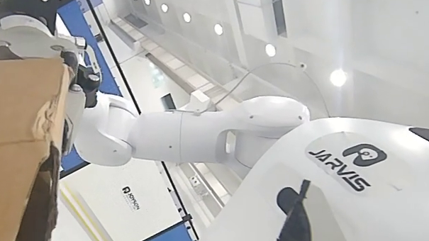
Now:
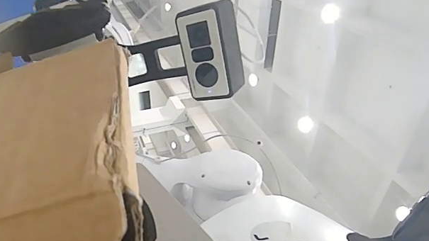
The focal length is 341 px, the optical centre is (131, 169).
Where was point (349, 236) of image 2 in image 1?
[412, 129]
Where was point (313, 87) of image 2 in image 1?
[335, 37]
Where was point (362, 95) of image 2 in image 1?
[389, 29]
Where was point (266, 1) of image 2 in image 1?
out of view
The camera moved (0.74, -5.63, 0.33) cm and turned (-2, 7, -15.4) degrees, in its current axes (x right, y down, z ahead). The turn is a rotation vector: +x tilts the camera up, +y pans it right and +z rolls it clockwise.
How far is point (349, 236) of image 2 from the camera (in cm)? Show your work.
In image 1: (412, 129)
Lens distortion: too large to triangulate
Estimated depth ~ 38.1 cm
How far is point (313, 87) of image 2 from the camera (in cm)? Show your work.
In image 1: (335, 37)
Lens distortion: too large to triangulate
Estimated depth ~ 501.7 cm
